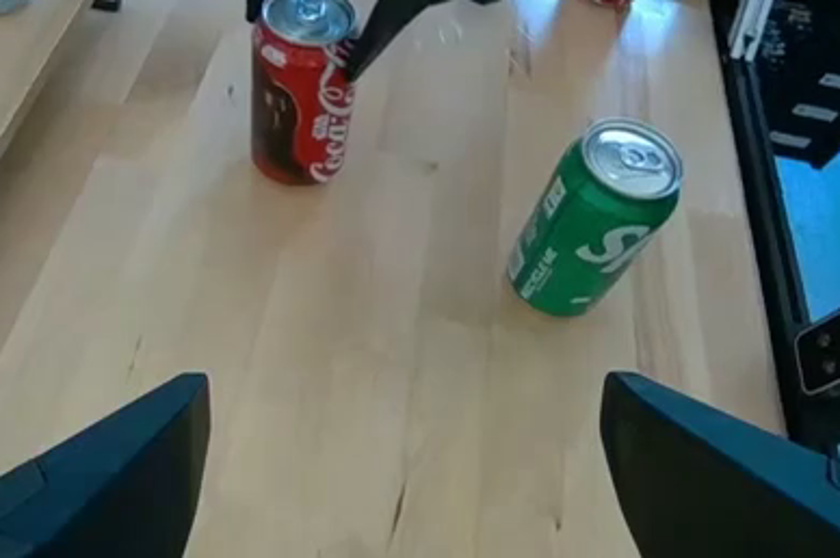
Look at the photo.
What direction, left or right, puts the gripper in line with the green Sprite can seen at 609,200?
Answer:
Right.
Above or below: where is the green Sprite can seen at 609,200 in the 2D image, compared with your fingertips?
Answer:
Above.
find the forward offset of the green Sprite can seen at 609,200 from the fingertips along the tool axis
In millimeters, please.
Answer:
254 mm.
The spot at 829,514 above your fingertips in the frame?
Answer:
No.
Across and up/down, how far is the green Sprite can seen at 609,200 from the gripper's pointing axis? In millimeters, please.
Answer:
130 mm to the right, 28 mm down.
